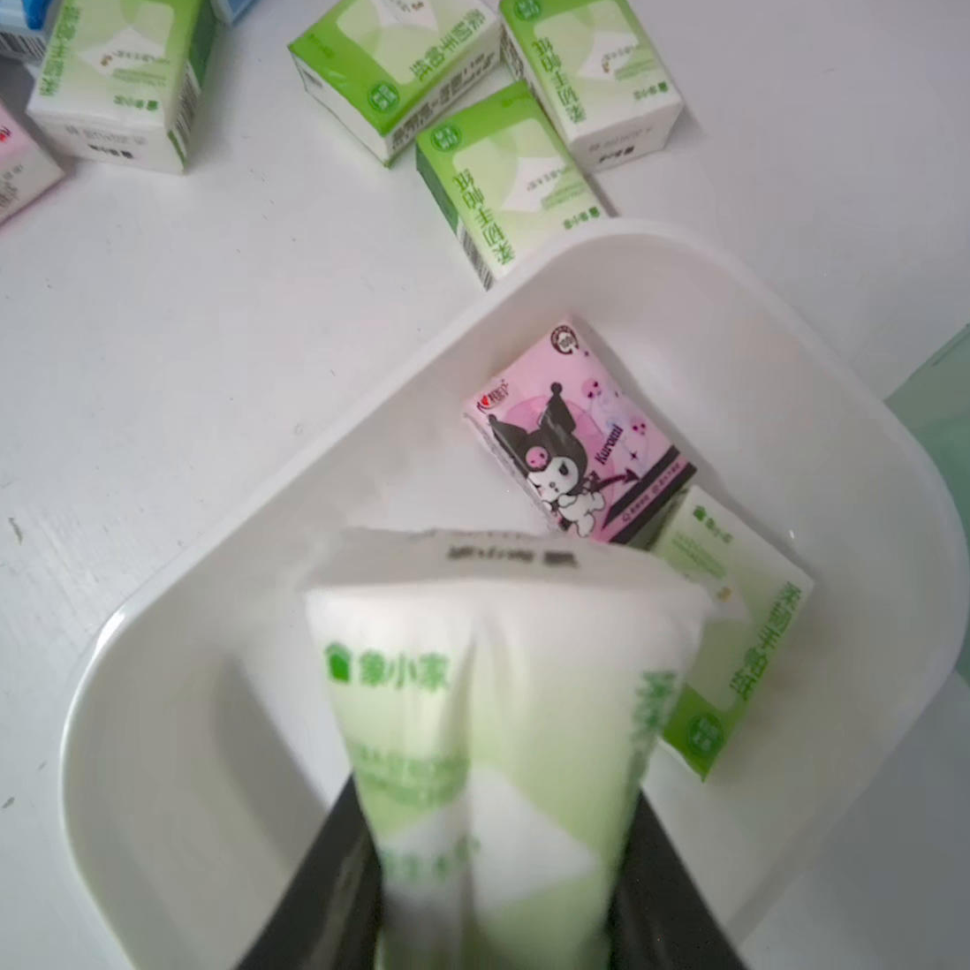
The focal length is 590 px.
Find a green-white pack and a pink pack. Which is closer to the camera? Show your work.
Green-white pack: pixel (576, 44), depth ≈ 25.1 cm
Pink pack: pixel (553, 412), depth ≈ 20.8 cm
Depths: 20.8 < 25.1
Closer to the camera: pink pack
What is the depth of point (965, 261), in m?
0.27
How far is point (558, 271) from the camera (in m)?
0.19
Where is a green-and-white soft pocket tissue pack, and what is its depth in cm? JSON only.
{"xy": [505, 651], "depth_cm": 6.7}
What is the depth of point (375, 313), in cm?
25.0
